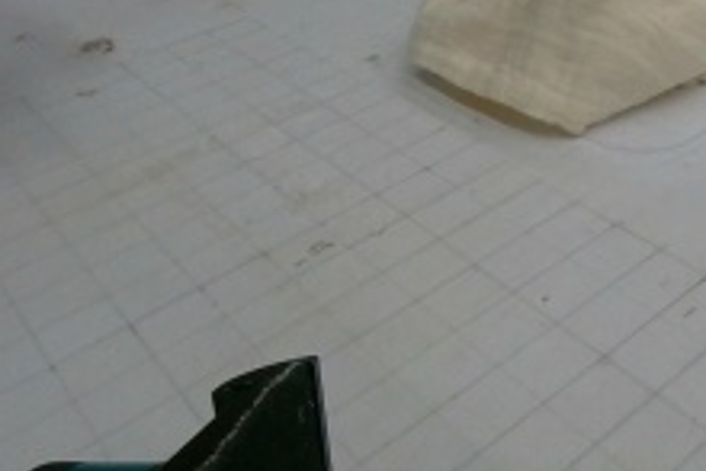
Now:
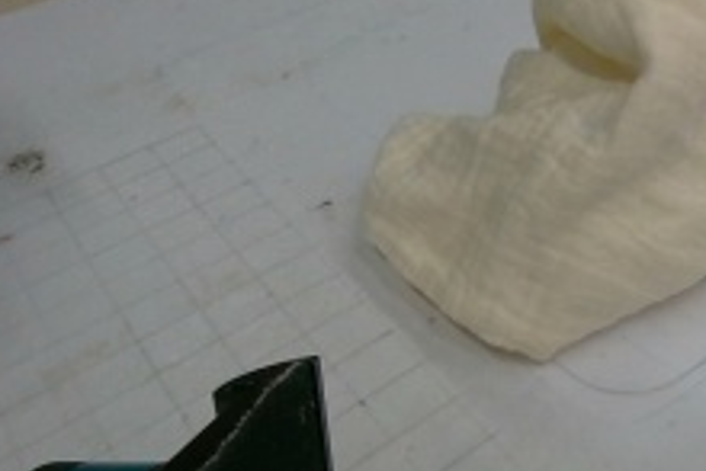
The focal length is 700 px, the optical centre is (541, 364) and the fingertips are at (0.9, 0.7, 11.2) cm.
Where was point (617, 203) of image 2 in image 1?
out of view
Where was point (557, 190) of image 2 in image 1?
out of view
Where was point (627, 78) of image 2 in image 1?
out of view
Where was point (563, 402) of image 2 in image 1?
[595, 158]
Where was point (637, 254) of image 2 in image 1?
[651, 34]
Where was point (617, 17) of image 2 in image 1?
out of view
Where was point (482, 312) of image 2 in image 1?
[526, 89]
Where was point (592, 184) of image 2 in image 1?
out of view
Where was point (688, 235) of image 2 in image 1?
[690, 23]
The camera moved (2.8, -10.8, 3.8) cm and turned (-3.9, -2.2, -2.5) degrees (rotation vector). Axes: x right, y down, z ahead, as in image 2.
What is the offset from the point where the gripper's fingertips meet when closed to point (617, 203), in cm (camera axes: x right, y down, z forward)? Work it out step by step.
In image 1: out of view, so can't triangulate
Depth by eye ≈ 21.4 cm
Right of the camera = (x - centre x) × depth / focal length = (617 - 541) × 21.4 / 700 = 2.3 cm
Down from the camera = (y - centre y) × depth / focal length = (203 - 364) × 21.4 / 700 = -4.9 cm
From the fingertips = (right, down, depth) - fingertips = (2.3, -4.9, 21.4) - (0.9, 0.7, 11.2) = (1.4, -5.6, 10.2) cm
Between the fingers? no
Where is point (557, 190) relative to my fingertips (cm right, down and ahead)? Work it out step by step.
In image 1: out of view, so can't triangulate
Depth by eye ≈ 21.2 cm
Right of the camera = (x - centre x) × depth / focal length = (557 - 541) × 21.2 / 700 = 0.5 cm
Down from the camera = (y - centre y) × depth / focal length = (190 - 364) × 21.2 / 700 = -5.3 cm
From the fingertips = (right, down, depth) - fingertips = (0.5, -5.3, 21.2) - (0.9, 0.7, 11.2) = (-0.4, -6.0, 10.0) cm
Between the fingers? no
